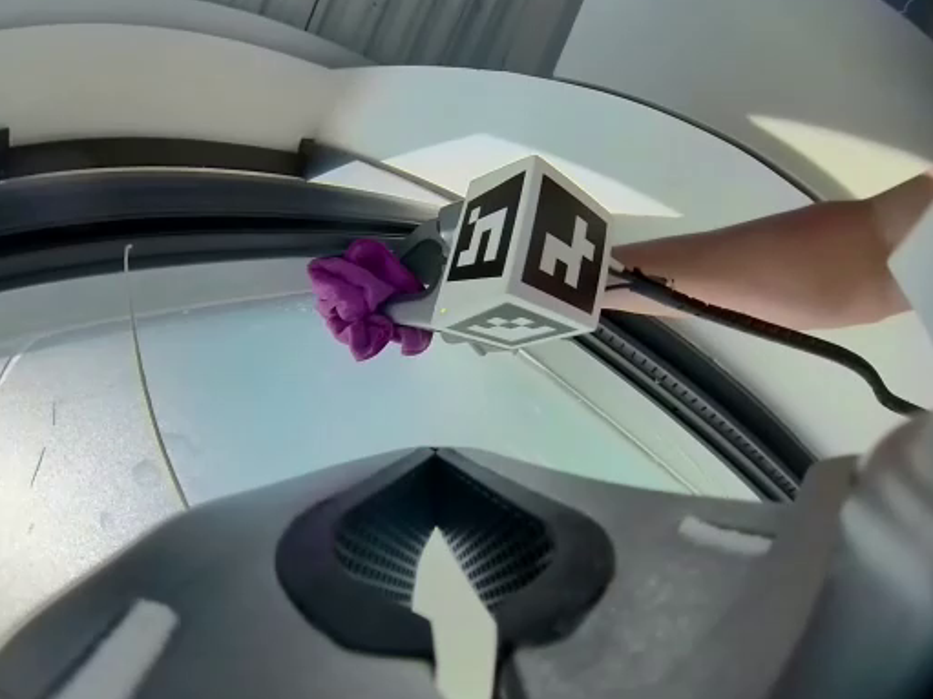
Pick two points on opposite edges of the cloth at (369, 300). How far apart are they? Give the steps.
True size ≈ 9.7 cm
Endpoints: (355, 242), (382, 352)
Size in the image = √((382 − 355)² + (352 − 242)²) = 113 px
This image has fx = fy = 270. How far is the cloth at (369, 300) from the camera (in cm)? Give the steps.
Depth = focal length × true size ÷ size in the image = 270 × 9.7 ÷ 113 = 23.2 cm
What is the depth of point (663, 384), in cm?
25.2
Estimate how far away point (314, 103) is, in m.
0.68
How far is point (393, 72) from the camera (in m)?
0.52
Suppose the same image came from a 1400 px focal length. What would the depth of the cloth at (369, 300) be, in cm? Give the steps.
Depth = focal length × true size ÷ size in the image = 1400 × 9.7 ÷ 113 = 120.2 cm
